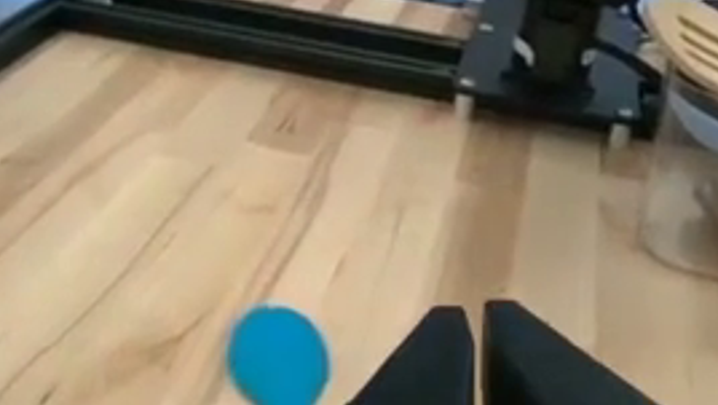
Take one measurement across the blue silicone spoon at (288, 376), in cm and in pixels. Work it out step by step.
Actual size ≈ 4.1 cm
Opposite edges: (249, 401), (326, 352)
Apparent size = sqrt((326 - 249)^2 + (401 - 352)^2) = 91 px
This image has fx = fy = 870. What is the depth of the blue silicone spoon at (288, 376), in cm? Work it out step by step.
Distance = focal length * actual size / apparent size = 870 * 4.1 / 91 = 39.2 cm
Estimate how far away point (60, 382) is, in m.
0.360
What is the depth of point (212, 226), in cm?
46.4
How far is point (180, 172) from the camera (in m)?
0.504
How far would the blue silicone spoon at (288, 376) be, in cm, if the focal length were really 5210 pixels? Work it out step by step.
Distance = focal length * actual size / apparent size = 5210 * 4.1 / 91 = 234.7 cm
